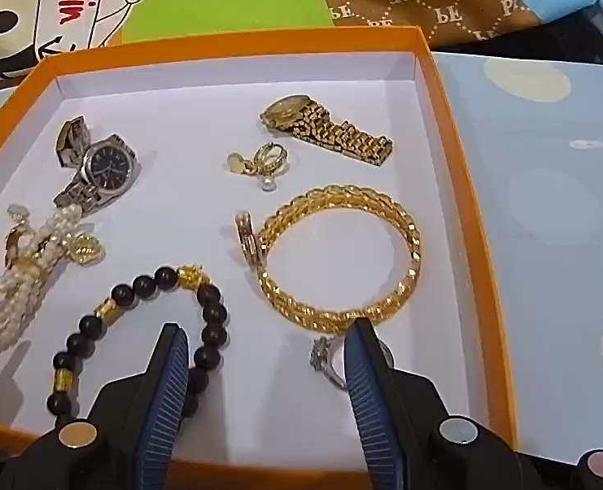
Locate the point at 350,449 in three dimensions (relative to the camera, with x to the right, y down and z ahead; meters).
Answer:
(0.014, 0.056, 0.130)

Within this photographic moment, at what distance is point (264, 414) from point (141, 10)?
12.28 inches

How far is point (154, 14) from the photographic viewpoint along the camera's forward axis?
330 mm

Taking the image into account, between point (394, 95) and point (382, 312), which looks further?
point (394, 95)

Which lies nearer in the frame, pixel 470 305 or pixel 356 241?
pixel 470 305

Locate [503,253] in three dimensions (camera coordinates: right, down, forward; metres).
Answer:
(0.072, 0.004, 0.170)

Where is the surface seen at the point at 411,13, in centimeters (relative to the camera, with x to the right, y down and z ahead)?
(7.7, -15.6, 31.4)

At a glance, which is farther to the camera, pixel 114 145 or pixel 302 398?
pixel 114 145

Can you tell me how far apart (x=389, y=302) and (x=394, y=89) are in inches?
5.05

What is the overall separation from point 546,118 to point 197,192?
169 mm

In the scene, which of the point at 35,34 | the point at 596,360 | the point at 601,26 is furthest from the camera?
the point at 35,34

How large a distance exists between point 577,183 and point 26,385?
8.82 inches

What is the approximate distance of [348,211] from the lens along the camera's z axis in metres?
0.19

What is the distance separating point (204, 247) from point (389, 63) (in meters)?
0.14

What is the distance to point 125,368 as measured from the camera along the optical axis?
0.493ft

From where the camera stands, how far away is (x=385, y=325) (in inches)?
6.13

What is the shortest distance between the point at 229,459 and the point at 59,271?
0.10 meters

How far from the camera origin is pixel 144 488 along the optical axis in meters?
0.07

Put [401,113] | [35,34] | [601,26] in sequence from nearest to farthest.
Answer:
[401,113]
[601,26]
[35,34]

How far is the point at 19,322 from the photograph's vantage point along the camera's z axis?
6.26 inches

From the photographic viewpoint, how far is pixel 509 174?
197mm

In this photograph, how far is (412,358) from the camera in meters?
0.15

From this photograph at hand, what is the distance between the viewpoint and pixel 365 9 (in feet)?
1.06
